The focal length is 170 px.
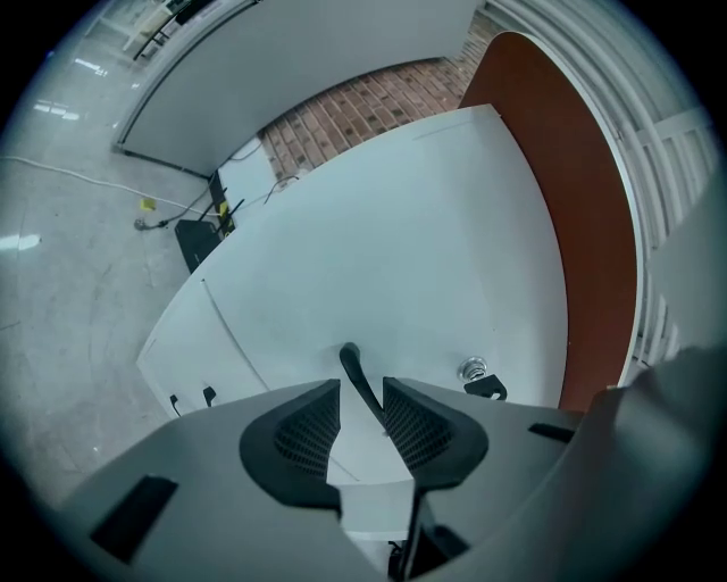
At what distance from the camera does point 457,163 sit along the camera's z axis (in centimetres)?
10.3

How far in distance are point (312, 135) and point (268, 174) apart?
27.4cm

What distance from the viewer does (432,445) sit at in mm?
60

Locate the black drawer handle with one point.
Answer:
(352,370)

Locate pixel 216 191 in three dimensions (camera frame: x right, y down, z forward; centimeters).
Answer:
(-74.3, -49.9, 63.2)

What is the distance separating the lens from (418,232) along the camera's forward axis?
4.40 inches

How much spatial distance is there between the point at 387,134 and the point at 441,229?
8.3 cm

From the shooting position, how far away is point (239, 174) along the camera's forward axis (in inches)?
25.11

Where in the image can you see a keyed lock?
(474, 370)

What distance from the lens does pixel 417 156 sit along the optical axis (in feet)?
0.341

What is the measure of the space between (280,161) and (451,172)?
0.883 metres

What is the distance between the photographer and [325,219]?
0.321 ft

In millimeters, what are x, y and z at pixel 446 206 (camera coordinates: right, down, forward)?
(59, -60, 108)

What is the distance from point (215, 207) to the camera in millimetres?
639

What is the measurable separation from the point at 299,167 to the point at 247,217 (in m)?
0.328

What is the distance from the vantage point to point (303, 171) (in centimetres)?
64.9
